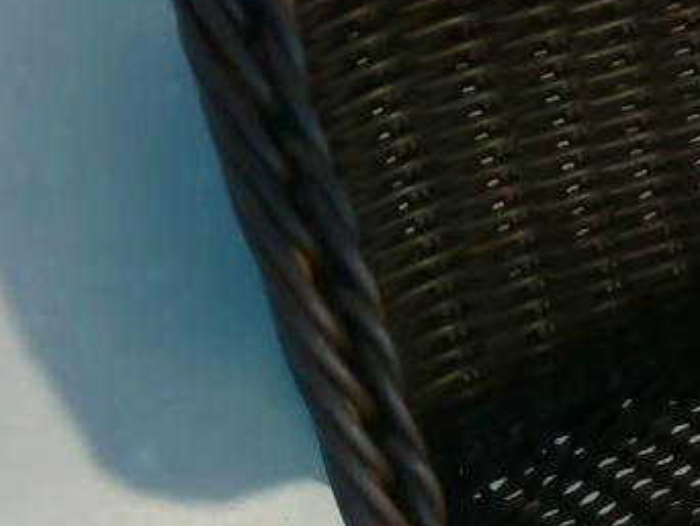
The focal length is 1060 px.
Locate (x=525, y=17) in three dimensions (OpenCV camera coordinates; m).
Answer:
(0.038, -0.053, 0.228)

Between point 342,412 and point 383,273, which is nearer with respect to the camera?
point 342,412

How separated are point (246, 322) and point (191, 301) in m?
0.013

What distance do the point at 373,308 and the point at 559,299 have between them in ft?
0.339

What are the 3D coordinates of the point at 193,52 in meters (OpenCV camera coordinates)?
(-0.020, -0.027, 0.141)

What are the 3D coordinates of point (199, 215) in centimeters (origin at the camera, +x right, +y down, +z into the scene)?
(-2.9, -0.9, 21.2)

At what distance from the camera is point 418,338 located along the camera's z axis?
0.751ft

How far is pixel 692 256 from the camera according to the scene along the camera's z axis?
25.4 cm

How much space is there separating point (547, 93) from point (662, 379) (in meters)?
0.075

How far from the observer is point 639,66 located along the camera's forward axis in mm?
242

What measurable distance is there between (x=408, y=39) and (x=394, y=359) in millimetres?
89

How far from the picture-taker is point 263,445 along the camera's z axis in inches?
8.96

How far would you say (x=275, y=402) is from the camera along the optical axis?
0.227 metres

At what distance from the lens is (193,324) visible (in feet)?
0.708

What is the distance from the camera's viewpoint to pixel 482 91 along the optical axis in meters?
0.227

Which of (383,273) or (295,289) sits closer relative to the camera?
(295,289)

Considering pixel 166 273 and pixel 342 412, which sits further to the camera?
pixel 166 273

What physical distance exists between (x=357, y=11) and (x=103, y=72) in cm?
5.0

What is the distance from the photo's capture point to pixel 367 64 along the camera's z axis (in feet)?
0.707

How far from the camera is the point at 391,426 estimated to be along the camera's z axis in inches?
6.02

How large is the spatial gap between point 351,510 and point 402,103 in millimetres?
95
